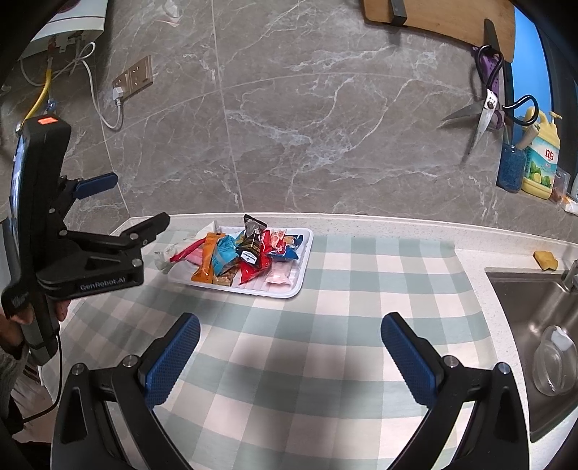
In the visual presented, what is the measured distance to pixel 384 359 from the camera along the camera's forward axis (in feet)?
0.84

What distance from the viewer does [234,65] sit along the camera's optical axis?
314 mm

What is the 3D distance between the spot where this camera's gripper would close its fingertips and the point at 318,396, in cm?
18.2

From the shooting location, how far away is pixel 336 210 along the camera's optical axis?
467 mm

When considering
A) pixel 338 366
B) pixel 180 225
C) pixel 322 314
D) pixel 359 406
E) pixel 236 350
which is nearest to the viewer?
pixel 359 406

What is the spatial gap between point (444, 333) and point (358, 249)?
24.8 cm

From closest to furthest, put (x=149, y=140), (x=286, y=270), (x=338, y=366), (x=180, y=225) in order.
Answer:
1. (x=338, y=366)
2. (x=286, y=270)
3. (x=149, y=140)
4. (x=180, y=225)

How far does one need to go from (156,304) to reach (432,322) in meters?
0.50

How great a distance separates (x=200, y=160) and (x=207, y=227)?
0.16 m

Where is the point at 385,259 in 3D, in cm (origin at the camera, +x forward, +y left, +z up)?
(42.1, -19.7, -2.1)

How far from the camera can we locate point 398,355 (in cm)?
8.0

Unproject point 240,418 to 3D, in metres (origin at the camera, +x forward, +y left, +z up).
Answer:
(0.211, 0.061, -0.210)

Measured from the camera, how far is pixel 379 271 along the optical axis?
39.5 cm

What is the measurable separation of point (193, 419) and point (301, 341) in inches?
7.66

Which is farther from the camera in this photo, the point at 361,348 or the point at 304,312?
the point at 304,312

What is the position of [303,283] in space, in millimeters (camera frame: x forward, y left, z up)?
(395, -25, -61)

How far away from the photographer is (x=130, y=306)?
0.37 m

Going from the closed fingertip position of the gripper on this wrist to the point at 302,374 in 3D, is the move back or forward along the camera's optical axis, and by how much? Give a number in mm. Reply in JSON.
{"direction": "forward", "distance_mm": 129}

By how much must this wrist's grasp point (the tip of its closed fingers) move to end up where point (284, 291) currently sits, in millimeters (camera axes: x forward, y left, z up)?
(250, 10, -36)

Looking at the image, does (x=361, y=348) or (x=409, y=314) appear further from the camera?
(x=409, y=314)

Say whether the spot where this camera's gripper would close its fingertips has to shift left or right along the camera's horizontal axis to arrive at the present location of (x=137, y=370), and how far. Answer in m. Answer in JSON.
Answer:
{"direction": "left", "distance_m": 0.054}

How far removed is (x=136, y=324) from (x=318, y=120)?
522 mm

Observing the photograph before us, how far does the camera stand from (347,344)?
0.943 feet

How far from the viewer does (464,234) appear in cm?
39.9

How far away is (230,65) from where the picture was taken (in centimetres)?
31.4

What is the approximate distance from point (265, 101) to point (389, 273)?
409mm
